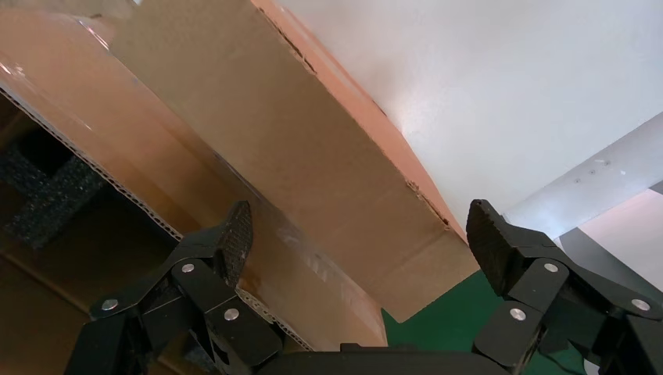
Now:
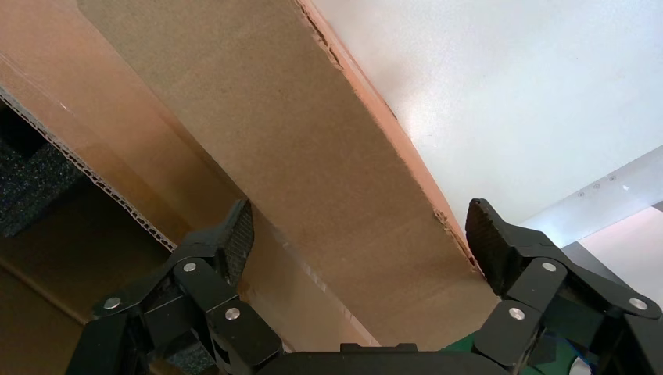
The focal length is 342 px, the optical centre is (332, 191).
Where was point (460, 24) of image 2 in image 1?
[437, 25]
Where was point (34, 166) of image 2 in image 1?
[58, 182]
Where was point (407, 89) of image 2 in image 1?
[393, 88]
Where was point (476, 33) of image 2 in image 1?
[453, 31]
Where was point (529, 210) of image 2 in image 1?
[522, 196]
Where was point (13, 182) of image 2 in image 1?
[40, 198]
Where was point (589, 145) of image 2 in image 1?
[572, 130]
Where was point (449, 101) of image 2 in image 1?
[434, 97]
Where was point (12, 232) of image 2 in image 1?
[40, 244]
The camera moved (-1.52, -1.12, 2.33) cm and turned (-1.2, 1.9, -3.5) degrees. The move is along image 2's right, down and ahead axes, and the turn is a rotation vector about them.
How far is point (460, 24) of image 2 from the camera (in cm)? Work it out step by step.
In image 1: (437, 25)
Lens distortion: small
Without the rotation = (437, 25) rotated by (1.2, -1.9, 3.5) degrees = (436, 24)
Disparity in x = 436 − 460 = -24 px
Pixels from centre = 436 − 332 = 104 px
Depth = (focal length × move right − pixels from centre × move ahead) / disparity = (342 × (-1.52) − 104 × 2.33) / (-24) = (-519.84 − 242.32) / (-24) = -762.16 / (-24) = 31.8 cm
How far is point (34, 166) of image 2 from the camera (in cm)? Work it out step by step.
In image 1: (58, 182)
Lens distortion: small
Without the rotation = (58, 182) rotated by (1.2, -1.9, 3.5) degrees = (40, 157)
Disparity in y = 157 − 166 = -9 px, too small to triangulate
Estimated depth ≈ 34.2 cm
